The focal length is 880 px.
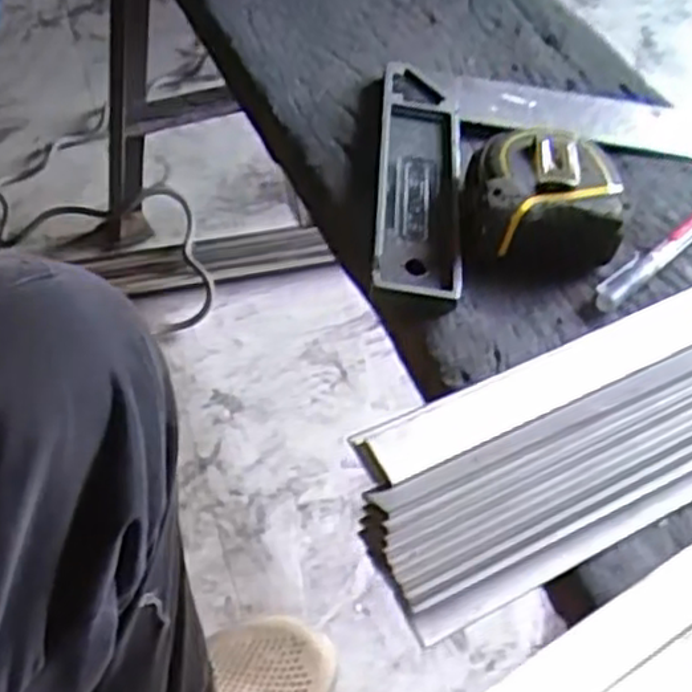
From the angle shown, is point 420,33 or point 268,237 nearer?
point 420,33

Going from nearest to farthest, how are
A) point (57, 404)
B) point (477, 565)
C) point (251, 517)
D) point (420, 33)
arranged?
point (57, 404) → point (477, 565) → point (420, 33) → point (251, 517)

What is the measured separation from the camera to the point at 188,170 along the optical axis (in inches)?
39.35

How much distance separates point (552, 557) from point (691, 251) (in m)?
0.212

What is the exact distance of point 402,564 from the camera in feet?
1.167

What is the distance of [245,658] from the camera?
0.681m

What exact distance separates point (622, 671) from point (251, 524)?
480mm

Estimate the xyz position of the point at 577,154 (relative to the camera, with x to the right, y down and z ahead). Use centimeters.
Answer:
(12.2, -10.2, 46.9)

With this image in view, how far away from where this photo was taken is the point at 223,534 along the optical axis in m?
0.787

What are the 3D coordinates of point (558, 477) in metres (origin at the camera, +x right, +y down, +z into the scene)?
(0.092, 0.057, 0.387)

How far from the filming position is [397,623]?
0.761 m

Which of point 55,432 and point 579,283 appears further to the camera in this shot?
point 579,283

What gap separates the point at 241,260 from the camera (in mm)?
947

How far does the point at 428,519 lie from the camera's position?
0.370 meters

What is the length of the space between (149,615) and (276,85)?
316 mm

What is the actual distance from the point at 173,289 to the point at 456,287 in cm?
52.6

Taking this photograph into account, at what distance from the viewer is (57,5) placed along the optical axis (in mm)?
1151

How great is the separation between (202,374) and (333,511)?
0.191 m

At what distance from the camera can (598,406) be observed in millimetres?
413

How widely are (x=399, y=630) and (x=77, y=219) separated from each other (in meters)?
0.537

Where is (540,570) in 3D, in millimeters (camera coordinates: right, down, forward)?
(81, 94, 373)

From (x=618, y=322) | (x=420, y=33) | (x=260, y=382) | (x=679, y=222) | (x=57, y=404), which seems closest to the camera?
(x=57, y=404)
